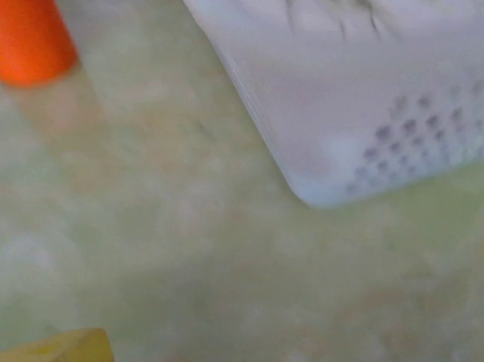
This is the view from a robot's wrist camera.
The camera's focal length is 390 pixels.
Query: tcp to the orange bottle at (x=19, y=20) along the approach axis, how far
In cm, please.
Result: 17.5 centimetres ahead.
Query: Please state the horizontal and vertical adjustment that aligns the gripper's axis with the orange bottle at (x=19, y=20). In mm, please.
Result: You'd move 163 millimetres left and 68 millimetres up.
